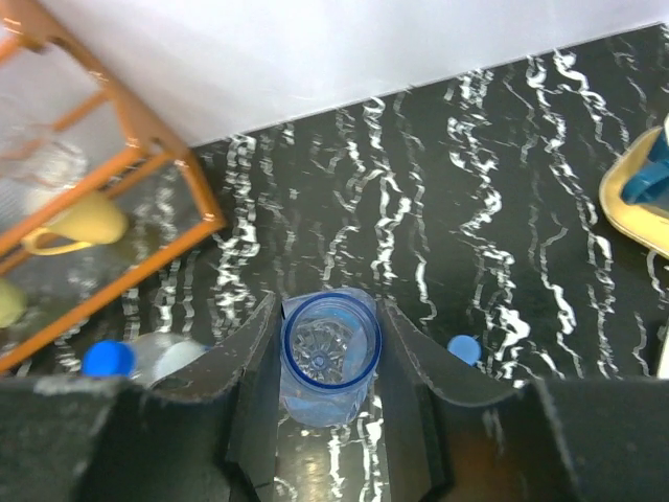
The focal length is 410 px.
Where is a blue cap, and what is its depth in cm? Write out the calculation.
Location: (110, 358)
Edges: (84, 358), (135, 358)
Span in pixels = 135 - 84 = 51 px
True span ≈ 3.5 cm
Distance = focal length × true span / span in pixels = 410 × 3.5 / 51 = 28.1 cm
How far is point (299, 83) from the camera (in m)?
0.568
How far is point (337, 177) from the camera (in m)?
0.569
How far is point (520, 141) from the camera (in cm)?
51.0
